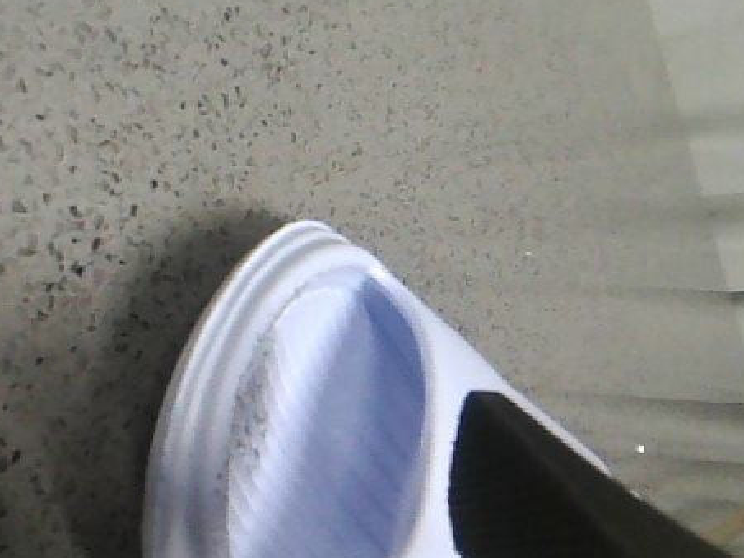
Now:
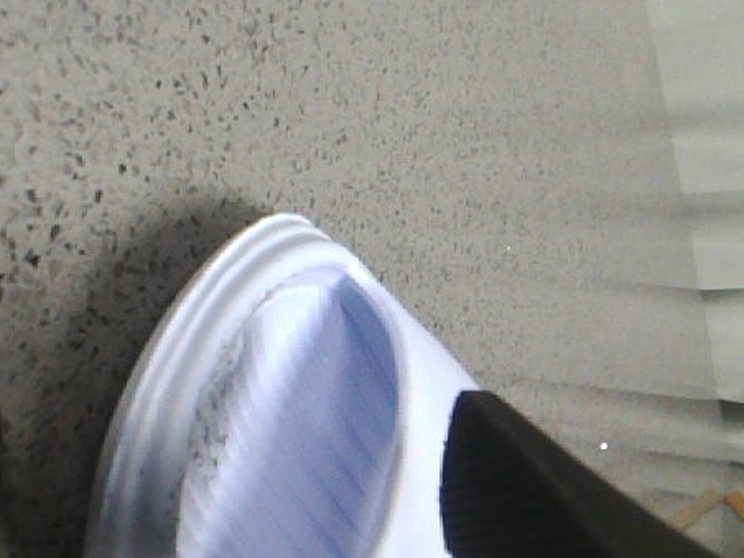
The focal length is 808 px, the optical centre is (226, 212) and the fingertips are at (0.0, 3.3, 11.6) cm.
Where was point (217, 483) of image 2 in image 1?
[260, 473]
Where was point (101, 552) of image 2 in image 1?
[158, 533]
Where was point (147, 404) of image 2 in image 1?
[190, 396]
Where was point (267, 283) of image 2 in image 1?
[295, 282]
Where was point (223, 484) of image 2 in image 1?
[264, 475]
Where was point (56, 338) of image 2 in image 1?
[103, 341]
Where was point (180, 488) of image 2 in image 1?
[226, 472]
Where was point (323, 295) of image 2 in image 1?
[348, 295]
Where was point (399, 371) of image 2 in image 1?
[426, 370]
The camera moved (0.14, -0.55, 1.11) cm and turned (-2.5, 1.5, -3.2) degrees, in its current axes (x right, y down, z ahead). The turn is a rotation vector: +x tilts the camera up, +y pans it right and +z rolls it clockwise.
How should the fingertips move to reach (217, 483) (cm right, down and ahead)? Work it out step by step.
Match in image 1: (260, 473)
Lens distortion: small
Corrected for the turn = (260, 473) rotated by (2.5, -1.5, 3.2) degrees = (225, 435)
Disparity in y = 435 − 483 = -48 px
Pixels from centre = 435 − 212 = 223 px
Depth = (focal length × move down − pixels from centre × move ahead) / disparity = (808 × (-0.55) − 223 × 1.11) / (-48) = (-444.4 − 247.53) / (-48) = -691.93 / (-48) = 14.4 cm
Right of the camera = (x − centre x) × depth / focal length = (217 − 226) × 14.4 / 808 = -0.2 cm
Down from the camera = (y − centre y) × depth / focal length = (483 − 212) × 14.4 / 808 = 4.8 cm
Offset = (right, down, depth) − fingertips = (-0.2, 4.8, 14.4) − (0.0, 3.3, 11.6) = (-0.2, 1.5, 2.8) cm
If I closed now, would that point be between the fingertips? no
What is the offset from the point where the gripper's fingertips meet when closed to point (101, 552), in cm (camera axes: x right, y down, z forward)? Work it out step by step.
Match in image 1: (158, 533)
Lens distortion: small
Corrected for the turn = (158, 533) rotated by (2.5, -1.5, 3.2) degrees = (121, 489)
Disparity in y = 489 − 552 = -63 px
Pixels from centre = 489 − 212 = 277 px
Depth = (focal length × move down − pixels from centre × move ahead) / disparity = (808 × (-0.55) − 277 × 1.11) / (-63) = (-444.4 − 307.47) / (-63) = -751.87 / (-63) = 11.9 cm
Right of the camera = (x − centre x) × depth / focal length = (101 − 226) × 11.9 / 808 = -1.8 cm
Down from the camera = (y − centre y) × depth / focal length = (552 − 212) × 11.9 / 808 = 5.0 cm
Offset = (right, down, depth) − fingertips = (-1.8, 5.0, 11.9) − (0.0, 3.3, 11.6) = (-1.8, 1.7, 0.3) cm
If I closed now, would that point be between the fingertips? maybe
